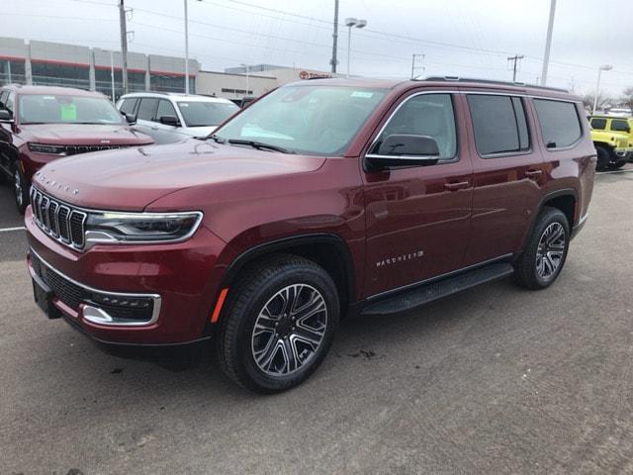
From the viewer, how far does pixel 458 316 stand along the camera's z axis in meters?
4.62

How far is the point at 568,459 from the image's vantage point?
9.11 feet

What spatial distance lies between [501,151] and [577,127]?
1646 mm

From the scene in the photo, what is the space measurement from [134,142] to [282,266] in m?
5.02

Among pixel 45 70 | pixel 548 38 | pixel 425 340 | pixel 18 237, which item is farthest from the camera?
pixel 45 70

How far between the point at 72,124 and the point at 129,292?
6229 millimetres

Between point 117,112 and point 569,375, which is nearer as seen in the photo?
point 569,375

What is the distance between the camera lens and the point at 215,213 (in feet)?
9.05

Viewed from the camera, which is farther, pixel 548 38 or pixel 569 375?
pixel 548 38

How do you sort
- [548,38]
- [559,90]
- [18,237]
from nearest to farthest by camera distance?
[559,90] < [18,237] < [548,38]

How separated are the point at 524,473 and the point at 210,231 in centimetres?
194

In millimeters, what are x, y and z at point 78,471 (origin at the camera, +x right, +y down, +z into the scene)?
(-1108, 1090, 2553)

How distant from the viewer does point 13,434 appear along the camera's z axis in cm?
280

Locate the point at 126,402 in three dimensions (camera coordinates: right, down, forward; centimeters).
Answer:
(-109, 94, 314)

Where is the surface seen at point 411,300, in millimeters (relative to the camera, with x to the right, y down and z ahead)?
(668, 440, 3838)

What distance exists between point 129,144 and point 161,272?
515cm

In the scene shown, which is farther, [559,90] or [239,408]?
[559,90]

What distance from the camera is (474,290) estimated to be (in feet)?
17.4

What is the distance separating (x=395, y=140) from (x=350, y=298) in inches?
40.8

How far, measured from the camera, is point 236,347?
2969mm

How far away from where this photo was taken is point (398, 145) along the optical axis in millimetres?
3318

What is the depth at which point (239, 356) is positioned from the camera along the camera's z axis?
2.99 metres

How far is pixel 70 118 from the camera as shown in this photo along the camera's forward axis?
8.16 m
